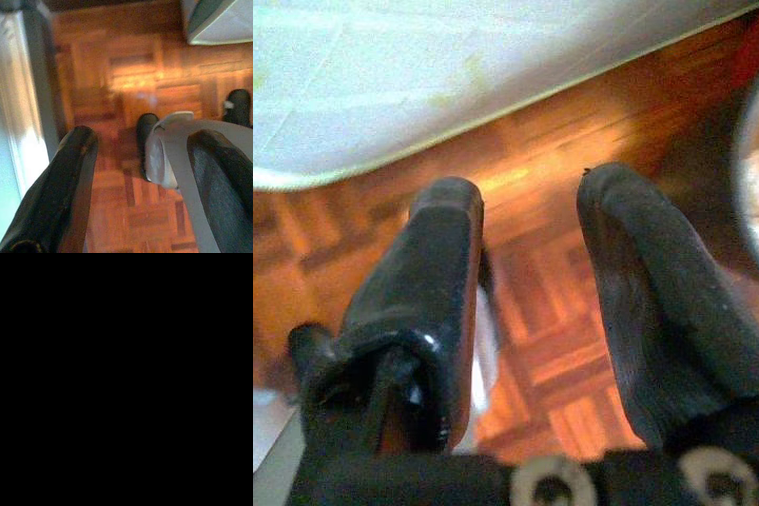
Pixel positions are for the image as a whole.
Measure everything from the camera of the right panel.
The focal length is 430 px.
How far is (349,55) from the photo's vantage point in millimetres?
301

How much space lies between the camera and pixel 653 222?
0.07 m

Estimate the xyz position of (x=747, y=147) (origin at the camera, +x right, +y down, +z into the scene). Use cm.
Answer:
(19.9, -8.7, 33.6)

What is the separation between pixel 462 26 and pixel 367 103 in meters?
0.12

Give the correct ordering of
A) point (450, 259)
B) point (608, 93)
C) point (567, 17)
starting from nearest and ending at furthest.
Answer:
point (450, 259)
point (567, 17)
point (608, 93)

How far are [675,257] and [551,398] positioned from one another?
26.62 inches

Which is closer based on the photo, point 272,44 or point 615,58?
point 272,44

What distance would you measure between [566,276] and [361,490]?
0.64 m

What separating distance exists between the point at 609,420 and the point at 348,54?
25.13 inches

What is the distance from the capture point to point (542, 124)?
64.5 cm

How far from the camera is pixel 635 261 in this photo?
65 millimetres

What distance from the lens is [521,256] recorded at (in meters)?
0.67

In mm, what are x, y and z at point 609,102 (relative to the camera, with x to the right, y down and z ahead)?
(158, -232, 637)

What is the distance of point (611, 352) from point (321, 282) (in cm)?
66.1

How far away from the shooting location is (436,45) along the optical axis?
344 millimetres

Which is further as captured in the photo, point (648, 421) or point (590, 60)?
point (590, 60)

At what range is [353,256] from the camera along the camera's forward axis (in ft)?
2.17

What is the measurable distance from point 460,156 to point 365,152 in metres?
0.15

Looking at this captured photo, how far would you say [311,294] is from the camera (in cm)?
67.0

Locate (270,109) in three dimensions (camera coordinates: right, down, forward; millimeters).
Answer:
(-179, -110, 330)

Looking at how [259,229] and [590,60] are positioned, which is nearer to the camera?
[590,60]

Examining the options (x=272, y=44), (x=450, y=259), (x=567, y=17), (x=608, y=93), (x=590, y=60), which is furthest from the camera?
(x=608, y=93)

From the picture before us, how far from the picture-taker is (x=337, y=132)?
443mm
